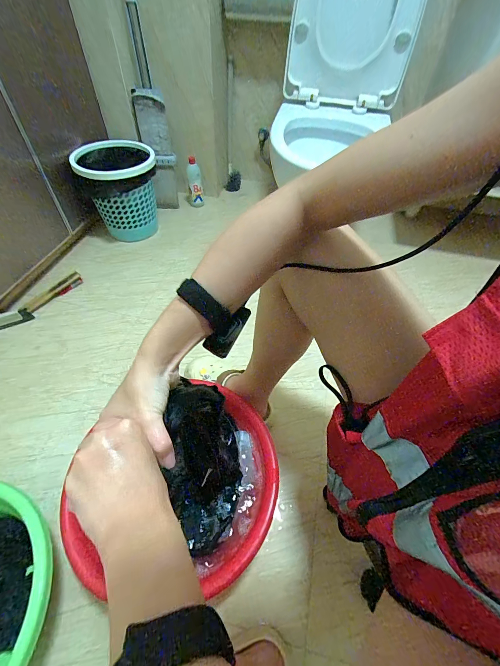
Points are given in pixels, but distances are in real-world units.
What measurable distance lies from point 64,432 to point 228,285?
601 millimetres

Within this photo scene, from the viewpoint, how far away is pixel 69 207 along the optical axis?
0.962m

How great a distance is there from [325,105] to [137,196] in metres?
0.693

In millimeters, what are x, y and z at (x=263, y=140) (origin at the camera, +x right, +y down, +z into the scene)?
(61, -850, 1293)

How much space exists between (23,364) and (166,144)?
922mm

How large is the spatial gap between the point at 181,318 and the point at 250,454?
0.388 meters

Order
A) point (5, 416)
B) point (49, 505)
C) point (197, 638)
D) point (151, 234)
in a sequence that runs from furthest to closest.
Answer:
point (151, 234)
point (5, 416)
point (49, 505)
point (197, 638)

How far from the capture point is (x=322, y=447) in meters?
0.682

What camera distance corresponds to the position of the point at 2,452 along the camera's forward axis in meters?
0.632

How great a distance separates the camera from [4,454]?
62.9 cm

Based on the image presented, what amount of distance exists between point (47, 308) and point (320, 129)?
1033mm

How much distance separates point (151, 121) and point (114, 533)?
1.247 metres

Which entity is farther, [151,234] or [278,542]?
[151,234]

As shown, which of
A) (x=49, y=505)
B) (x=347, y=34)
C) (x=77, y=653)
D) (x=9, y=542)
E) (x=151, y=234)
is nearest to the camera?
(x=77, y=653)

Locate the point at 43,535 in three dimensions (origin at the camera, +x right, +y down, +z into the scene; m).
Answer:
(-0.336, 0.330, 0.477)

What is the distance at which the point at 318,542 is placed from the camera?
571mm

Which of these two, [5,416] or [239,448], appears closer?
[239,448]

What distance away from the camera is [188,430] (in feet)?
1.896

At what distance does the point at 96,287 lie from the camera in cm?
95.8

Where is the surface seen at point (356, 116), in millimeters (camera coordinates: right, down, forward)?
(347, -706, 954)

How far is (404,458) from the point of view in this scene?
0.939 feet

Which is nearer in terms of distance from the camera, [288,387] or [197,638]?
[197,638]

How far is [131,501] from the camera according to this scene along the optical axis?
0.216 m
